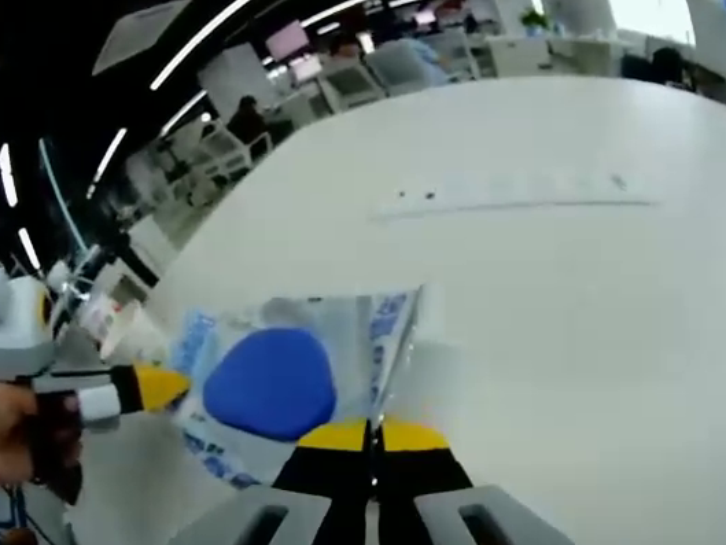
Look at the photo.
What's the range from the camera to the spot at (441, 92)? It's about 0.597 metres away.
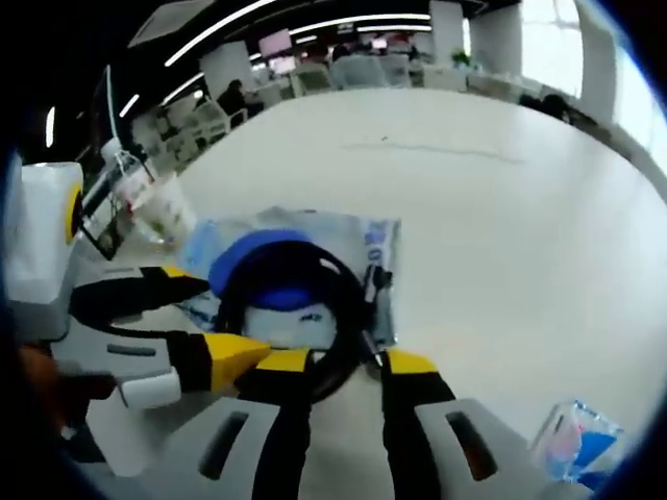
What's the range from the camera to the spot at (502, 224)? It's about 0.171 metres away.
